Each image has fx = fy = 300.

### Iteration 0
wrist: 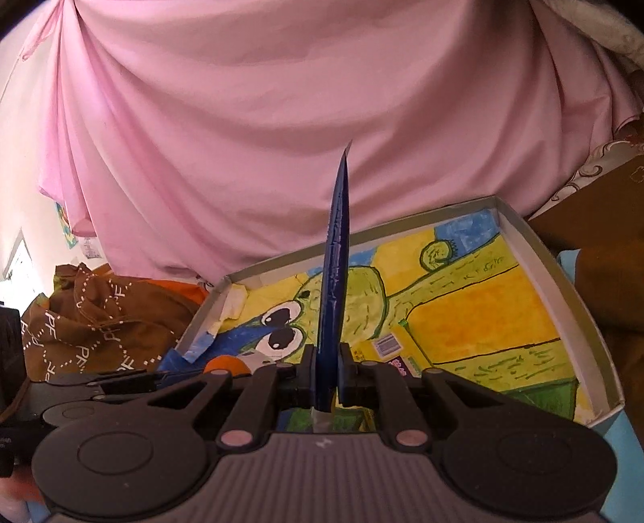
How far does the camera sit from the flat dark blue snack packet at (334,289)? 13.0 cm
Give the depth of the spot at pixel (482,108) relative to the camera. 25.1 cm

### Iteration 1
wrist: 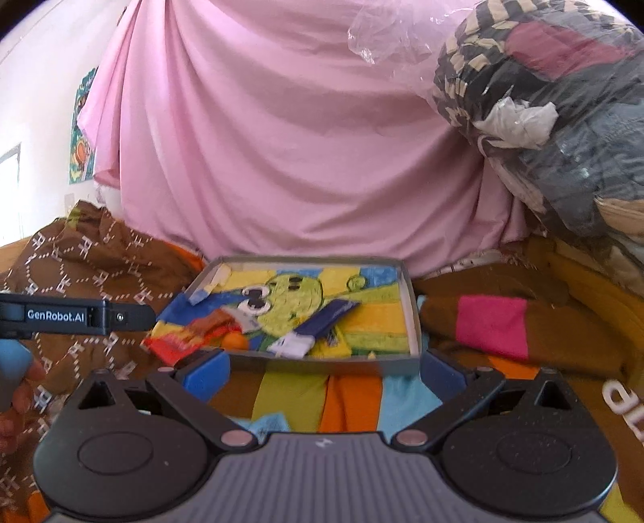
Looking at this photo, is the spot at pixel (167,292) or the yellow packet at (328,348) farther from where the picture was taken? The spot at pixel (167,292)
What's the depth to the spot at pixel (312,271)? 54.2 cm

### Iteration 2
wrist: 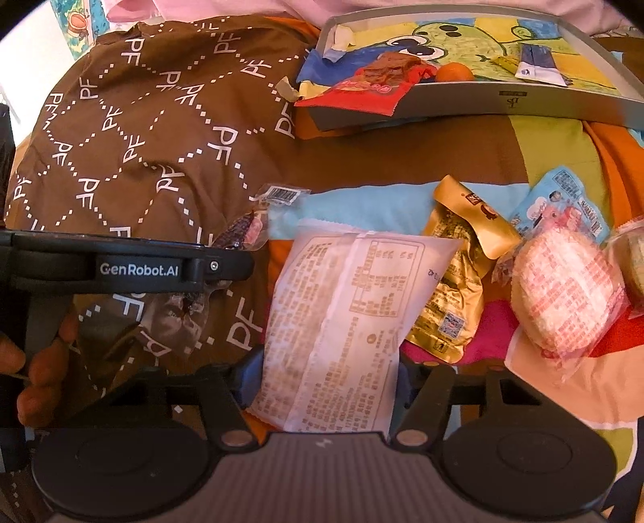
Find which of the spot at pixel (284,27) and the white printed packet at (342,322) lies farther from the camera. The spot at pixel (284,27)
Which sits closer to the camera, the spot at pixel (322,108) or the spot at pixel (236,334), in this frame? The spot at pixel (236,334)
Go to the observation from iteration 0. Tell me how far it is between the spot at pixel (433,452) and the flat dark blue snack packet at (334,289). 8.7 cm

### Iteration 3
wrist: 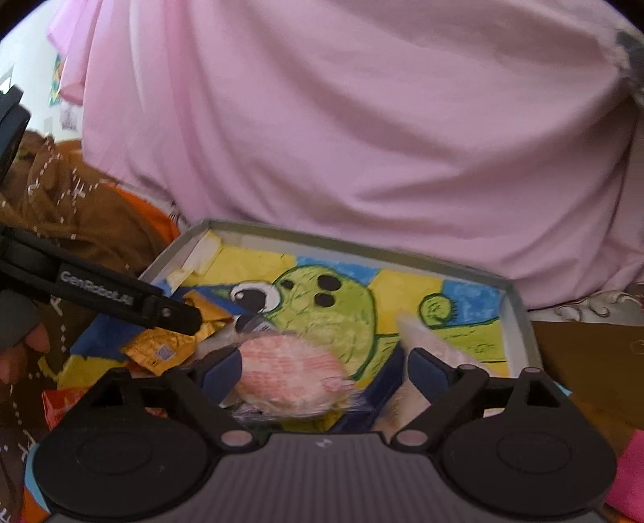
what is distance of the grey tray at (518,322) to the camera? 23.6 cm
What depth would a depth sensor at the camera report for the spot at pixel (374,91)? 24.8 cm

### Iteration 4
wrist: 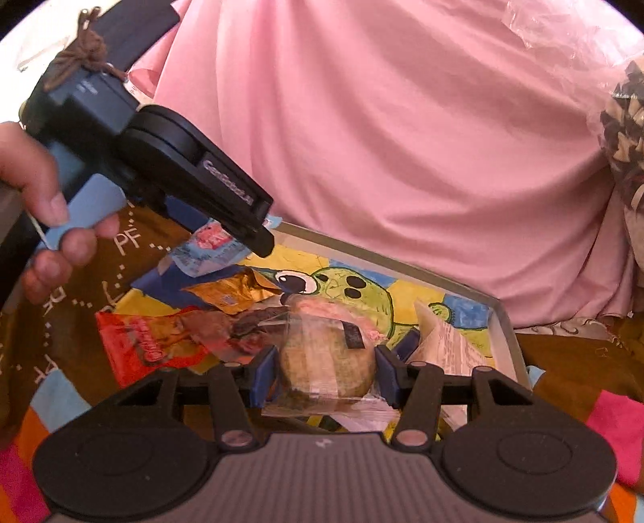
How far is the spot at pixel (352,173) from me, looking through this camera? 36.6 cm
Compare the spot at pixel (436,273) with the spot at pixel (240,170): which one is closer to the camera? The spot at pixel (240,170)
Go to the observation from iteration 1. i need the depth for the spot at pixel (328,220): 52.7 cm

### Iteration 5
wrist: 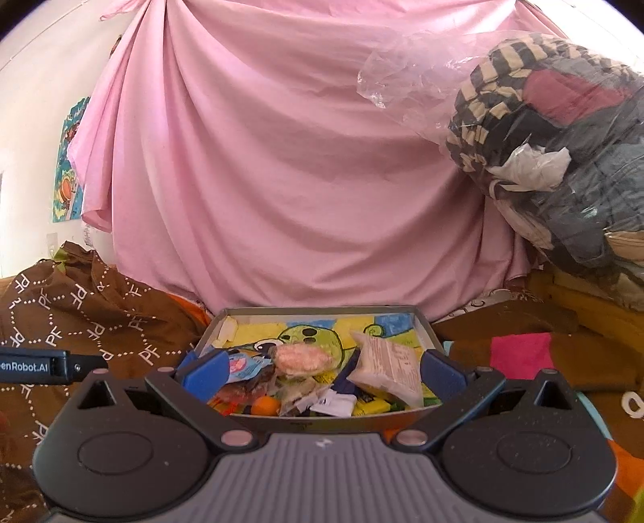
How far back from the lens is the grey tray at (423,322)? 47.2 cm
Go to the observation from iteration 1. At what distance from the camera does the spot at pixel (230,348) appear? 34.4 cm
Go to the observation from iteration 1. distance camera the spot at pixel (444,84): 31.3 cm
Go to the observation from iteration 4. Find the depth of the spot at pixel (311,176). 37.4 cm
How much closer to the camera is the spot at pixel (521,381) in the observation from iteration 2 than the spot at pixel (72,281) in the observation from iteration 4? 12.1 cm
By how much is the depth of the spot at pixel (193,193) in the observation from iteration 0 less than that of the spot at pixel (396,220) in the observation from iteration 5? 14.2 cm
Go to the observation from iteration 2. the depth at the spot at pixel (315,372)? 12.3 cm
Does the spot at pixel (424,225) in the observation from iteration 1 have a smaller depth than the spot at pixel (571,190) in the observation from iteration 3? No
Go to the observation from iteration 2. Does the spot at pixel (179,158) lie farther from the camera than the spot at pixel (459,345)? Yes
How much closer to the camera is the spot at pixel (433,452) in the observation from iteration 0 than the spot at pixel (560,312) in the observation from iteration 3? 19.4 cm
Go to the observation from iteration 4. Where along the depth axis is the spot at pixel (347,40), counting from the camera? 33.1 cm
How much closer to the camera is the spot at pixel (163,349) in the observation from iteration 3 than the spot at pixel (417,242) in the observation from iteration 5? 33.7 cm
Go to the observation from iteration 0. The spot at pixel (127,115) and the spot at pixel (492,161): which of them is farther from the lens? The spot at pixel (127,115)
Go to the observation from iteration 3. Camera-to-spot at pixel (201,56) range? 25.6 cm
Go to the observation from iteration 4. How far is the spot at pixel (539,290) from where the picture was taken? 32.7 cm
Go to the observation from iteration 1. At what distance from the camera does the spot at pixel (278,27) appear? 45.7 cm
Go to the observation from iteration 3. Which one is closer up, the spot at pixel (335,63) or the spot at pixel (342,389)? The spot at pixel (342,389)
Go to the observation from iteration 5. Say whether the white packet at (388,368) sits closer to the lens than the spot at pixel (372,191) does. Yes
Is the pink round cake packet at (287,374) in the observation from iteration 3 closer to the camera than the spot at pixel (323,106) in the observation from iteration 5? Yes
